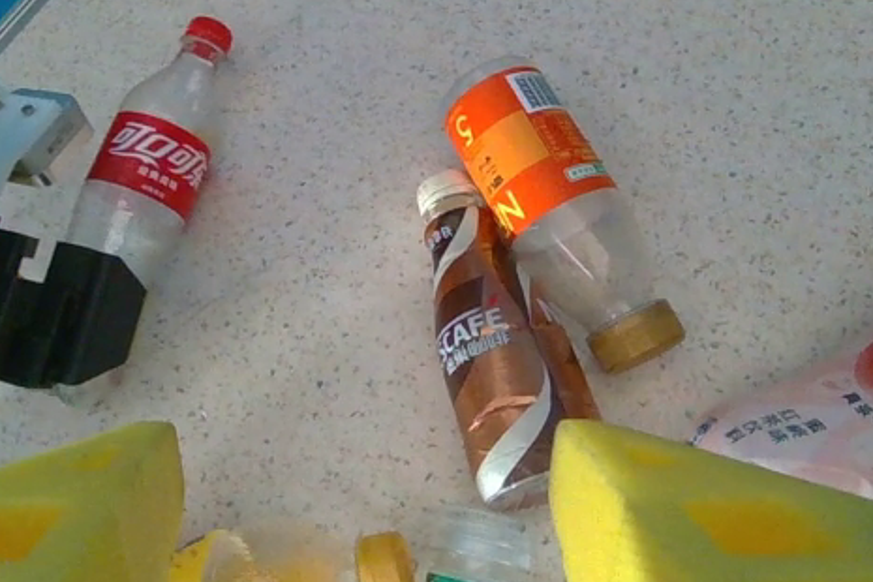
Q: Is the pink-labelled bottle at pixel 849,413 to the right of the yellow-capped bottle at pixel 305,577 or to the left of it, in the image?
[A] right
[B] left
A: A
Q: Ignoring horizontal offset, is the pink-labelled bottle at pixel 849,413 down or up from the yellow-capped bottle at pixel 305,577 in the frame?
[A] up
[B] down
A: A
Q: If the gripper moves 0.06 m forward, will its fingertips overshoot the yellow-capped bottle at pixel 305,577?
[A] No
[B] Yes
A: A
Q: Does a 0.3 m forward stroke of the gripper leave the fingertips short of the pink-labelled bottle at pixel 849,413?
[A] Yes
[B] No
A: B
